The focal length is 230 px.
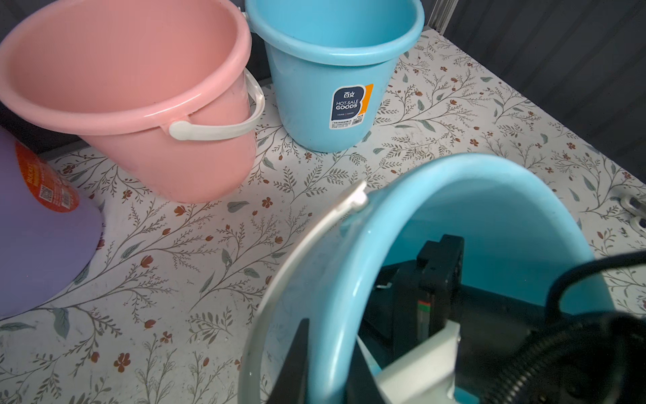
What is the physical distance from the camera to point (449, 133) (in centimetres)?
43.8

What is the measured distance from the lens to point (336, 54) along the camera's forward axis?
0.746ft

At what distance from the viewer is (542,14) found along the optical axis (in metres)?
0.473

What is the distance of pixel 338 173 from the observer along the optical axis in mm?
380

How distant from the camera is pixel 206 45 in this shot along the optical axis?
0.289 m

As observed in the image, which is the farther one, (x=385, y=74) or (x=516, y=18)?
(x=516, y=18)

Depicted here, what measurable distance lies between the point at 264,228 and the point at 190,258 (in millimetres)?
102

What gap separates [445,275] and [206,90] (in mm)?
219

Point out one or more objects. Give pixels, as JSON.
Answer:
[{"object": "white handle", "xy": [308, 238]}]

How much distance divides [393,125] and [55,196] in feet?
1.607

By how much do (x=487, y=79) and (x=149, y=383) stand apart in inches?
30.63

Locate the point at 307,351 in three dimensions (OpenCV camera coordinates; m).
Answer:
(-0.005, 0.046, 0.074)

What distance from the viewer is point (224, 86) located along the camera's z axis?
202 millimetres

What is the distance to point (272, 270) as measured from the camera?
0.302 meters

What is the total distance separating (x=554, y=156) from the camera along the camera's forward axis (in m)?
0.427

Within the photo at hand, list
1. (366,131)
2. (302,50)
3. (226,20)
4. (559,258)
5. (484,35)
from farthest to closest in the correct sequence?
(484,35), (366,131), (226,20), (302,50), (559,258)

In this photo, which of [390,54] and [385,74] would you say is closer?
[390,54]

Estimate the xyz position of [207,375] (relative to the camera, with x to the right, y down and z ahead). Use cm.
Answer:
(-12.7, 17.9, 24.9)
